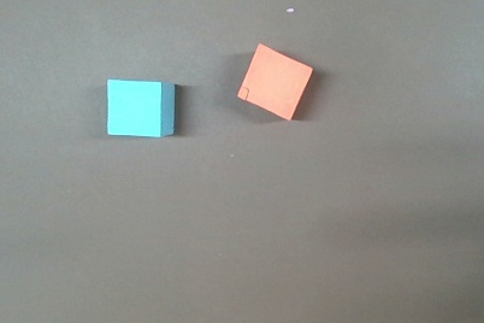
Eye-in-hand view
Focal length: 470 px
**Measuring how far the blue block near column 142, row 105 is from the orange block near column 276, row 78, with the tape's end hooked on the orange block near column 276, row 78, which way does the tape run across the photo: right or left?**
left

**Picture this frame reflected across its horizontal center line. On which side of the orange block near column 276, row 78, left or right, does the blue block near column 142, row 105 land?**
left

